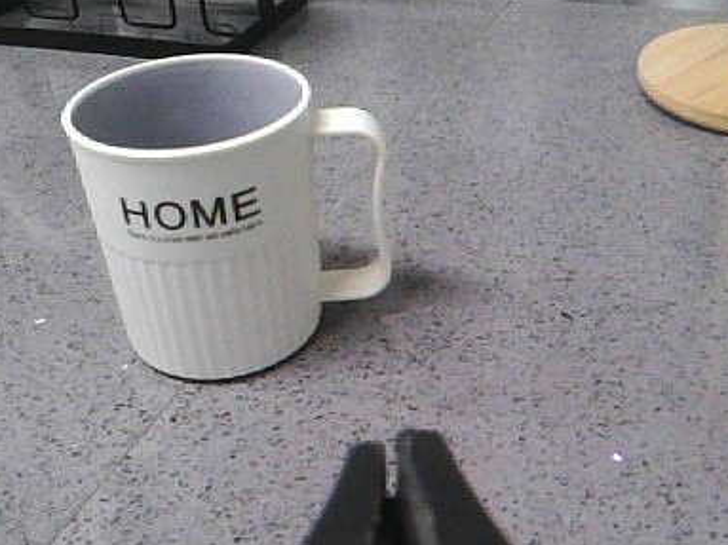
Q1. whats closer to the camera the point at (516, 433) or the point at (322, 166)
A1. The closer one is the point at (516, 433).

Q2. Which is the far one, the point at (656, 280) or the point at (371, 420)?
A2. The point at (656, 280) is further away.

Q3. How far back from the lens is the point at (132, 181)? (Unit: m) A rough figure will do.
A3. Its depth is about 0.29 meters.

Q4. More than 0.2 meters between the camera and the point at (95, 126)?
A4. yes

